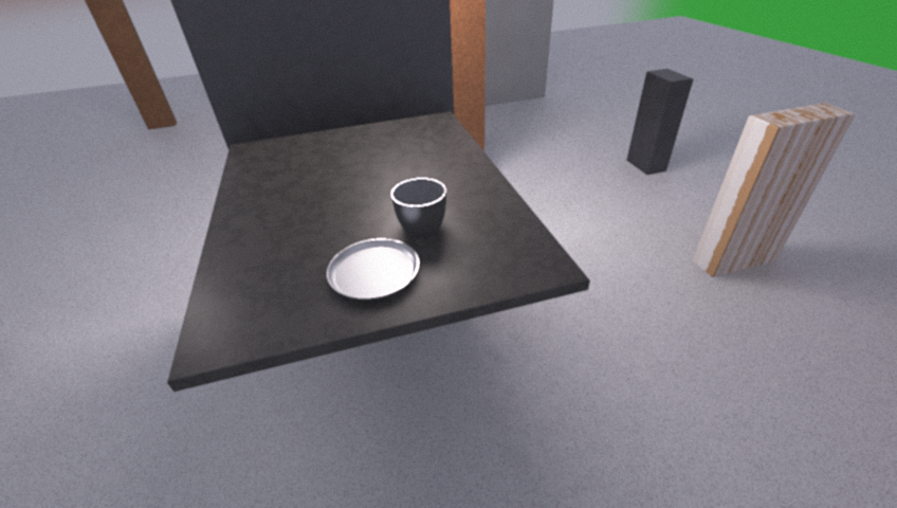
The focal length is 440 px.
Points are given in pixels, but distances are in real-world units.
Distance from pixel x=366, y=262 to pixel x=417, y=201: 0.216 metres
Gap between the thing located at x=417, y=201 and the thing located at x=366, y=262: 0.041 metres
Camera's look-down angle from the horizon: 38°
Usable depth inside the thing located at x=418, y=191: 0.085 metres
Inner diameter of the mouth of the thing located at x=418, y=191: 0.116 metres
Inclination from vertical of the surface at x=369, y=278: 90°
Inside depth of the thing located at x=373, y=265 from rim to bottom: 0.013 metres
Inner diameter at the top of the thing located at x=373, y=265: 0.179 metres
